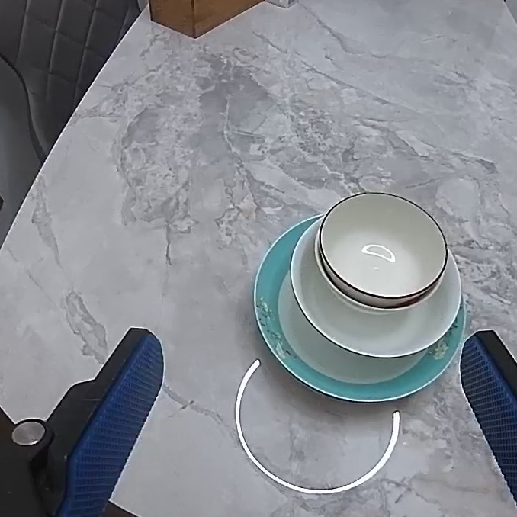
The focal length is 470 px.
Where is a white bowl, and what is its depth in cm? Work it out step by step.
Location: (382, 249)
Edge pixels: (320, 224), (442, 275)
Size in pixels = sqrt((442 - 320)**2 + (275 - 224)**2) = 132 px
True size ~ 11.5 cm
Distance from the camera = focal length * true size / size in pixels = 470 * 11.5 / 132 = 40.9 cm
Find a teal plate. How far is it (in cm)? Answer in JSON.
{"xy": [339, 373], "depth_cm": 40.4}
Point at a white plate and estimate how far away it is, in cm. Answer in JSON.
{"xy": [369, 332], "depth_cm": 38.7}
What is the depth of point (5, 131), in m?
1.031
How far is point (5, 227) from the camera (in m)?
1.091
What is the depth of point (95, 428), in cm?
8.2
